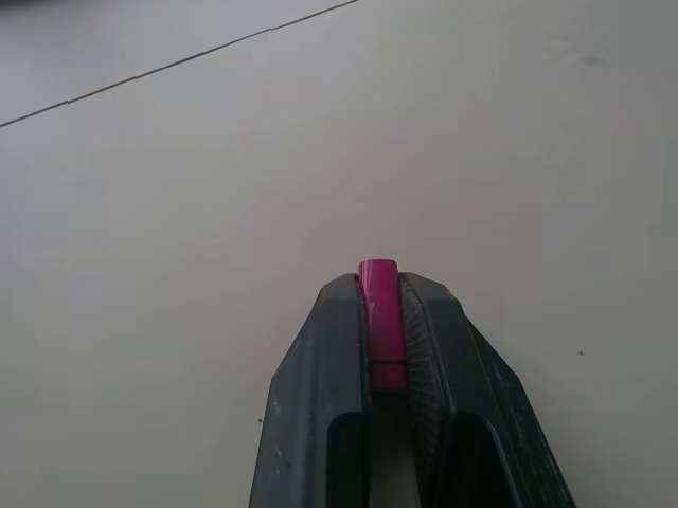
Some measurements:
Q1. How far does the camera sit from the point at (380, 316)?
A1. 8.6 centimeters

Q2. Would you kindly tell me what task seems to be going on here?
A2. Holding a small pink object

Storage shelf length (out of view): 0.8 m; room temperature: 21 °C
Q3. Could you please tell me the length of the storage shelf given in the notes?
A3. 0.8 m

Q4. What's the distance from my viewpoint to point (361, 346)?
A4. 6.7 centimeters

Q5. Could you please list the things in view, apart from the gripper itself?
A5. Pink cylindrical object, pale surface, thin dark line

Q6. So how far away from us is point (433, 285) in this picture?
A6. 8.8 centimeters

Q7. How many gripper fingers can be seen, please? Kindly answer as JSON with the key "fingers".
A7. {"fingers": 2}

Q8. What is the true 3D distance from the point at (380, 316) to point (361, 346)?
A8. 2.0 centimeters

